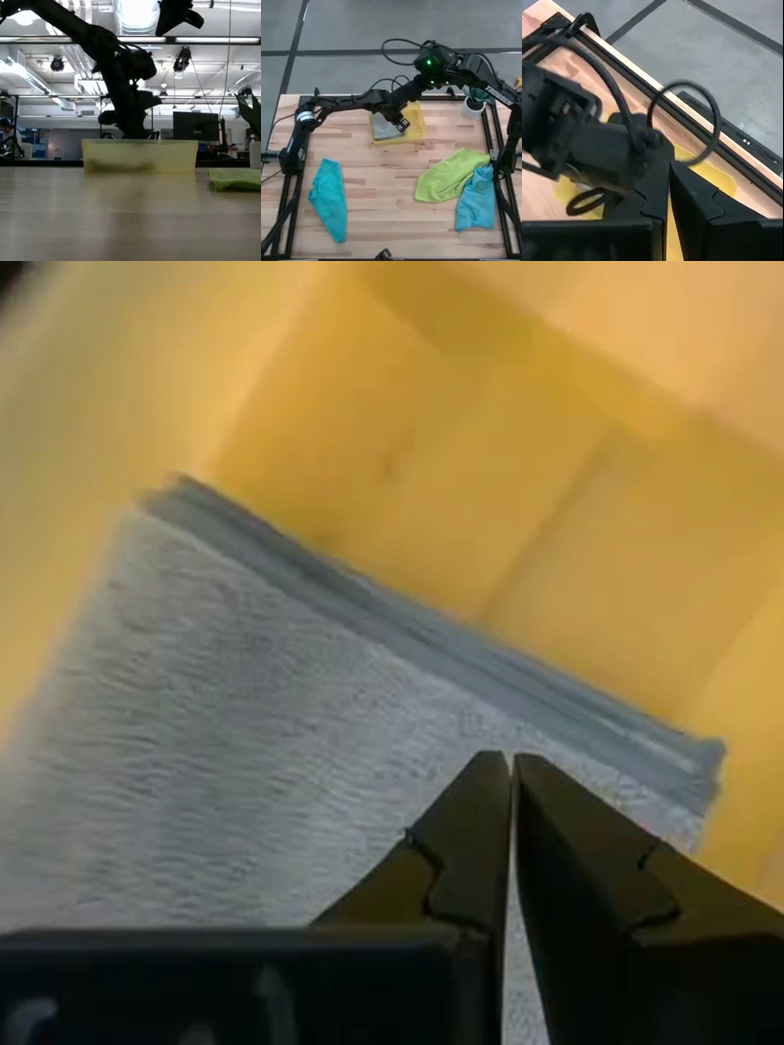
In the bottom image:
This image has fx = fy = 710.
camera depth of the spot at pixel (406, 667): 15cm
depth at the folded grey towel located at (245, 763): 15cm
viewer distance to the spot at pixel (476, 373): 17cm
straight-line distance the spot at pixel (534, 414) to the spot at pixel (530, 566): 4cm
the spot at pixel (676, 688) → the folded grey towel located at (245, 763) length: 10cm
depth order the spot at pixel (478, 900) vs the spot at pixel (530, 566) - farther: the spot at pixel (530, 566)
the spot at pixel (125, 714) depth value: 15cm
